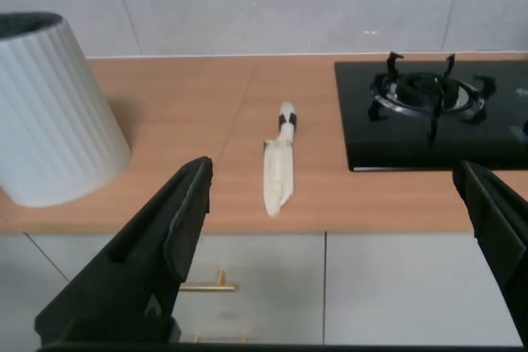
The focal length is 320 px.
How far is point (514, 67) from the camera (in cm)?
74.0
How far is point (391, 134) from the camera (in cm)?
52.4
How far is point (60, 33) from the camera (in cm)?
36.0
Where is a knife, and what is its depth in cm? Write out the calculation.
Position in the image: (279, 147)
Edge pixels: (264, 158), (293, 159)
Apparent size = sqrt((293 - 264)^2 + (159 - 158)^2) = 29 px
True size ≈ 4.2 cm
Distance = focal length * true size / apparent size = 320 * 4.2 / 29 = 46.3 cm
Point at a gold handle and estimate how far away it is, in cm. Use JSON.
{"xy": [220, 286], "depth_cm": 51.0}
